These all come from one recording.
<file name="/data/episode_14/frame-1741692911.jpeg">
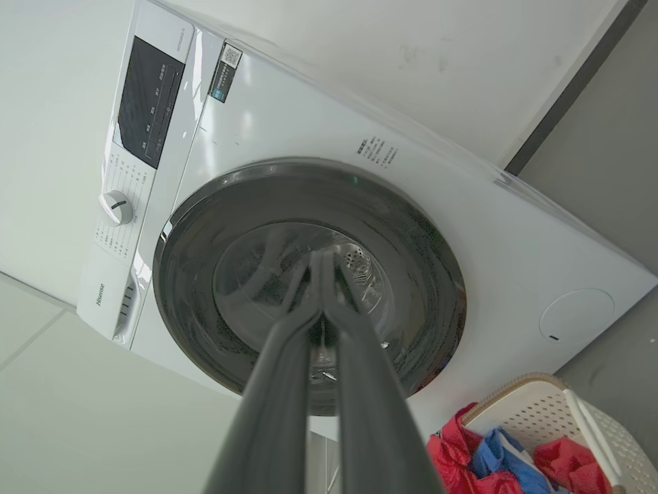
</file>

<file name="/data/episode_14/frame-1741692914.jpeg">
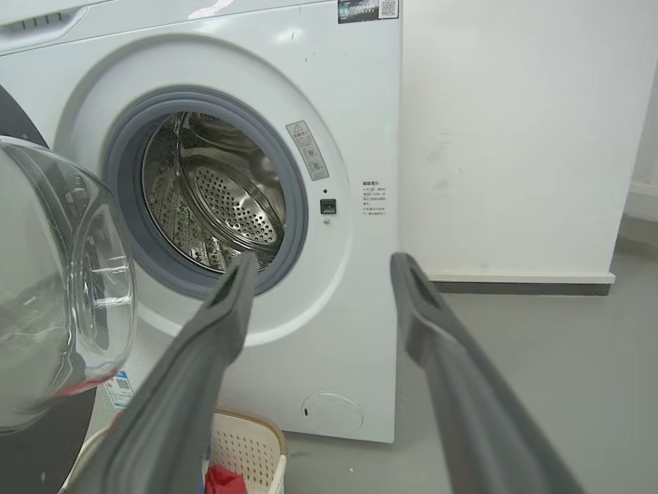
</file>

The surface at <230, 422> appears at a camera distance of 0.57 m.
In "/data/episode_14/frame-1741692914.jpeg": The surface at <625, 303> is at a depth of 1.02 m.
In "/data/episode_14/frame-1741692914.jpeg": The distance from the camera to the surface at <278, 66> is 0.40 m.
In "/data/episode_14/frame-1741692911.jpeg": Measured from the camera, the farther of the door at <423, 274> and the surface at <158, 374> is the surface at <158, 374>.
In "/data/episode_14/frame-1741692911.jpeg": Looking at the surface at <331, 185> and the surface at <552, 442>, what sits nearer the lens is the surface at <331, 185>.
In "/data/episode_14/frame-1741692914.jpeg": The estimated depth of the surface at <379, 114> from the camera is 0.40 m.
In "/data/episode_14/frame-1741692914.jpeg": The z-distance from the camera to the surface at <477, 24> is 0.84 m.
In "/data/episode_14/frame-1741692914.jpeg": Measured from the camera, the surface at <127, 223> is 0.56 m away.
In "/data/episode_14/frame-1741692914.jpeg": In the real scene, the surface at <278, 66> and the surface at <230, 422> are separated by 0.55 m, point to point.
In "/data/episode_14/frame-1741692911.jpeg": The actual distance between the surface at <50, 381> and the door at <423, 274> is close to 1.29 m.
